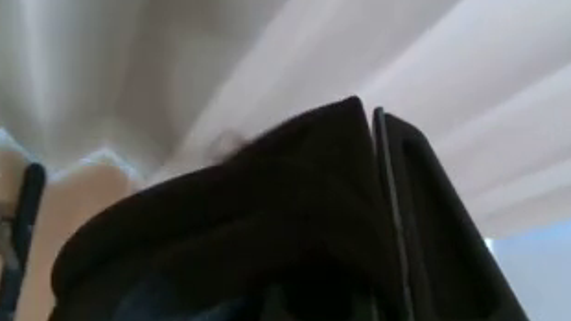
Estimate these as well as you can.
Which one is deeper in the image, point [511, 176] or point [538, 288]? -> point [538, 288]
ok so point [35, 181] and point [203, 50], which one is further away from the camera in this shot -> point [35, 181]
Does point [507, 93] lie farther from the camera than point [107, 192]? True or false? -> false
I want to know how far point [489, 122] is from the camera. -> 841 mm
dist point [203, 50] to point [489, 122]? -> 412 mm
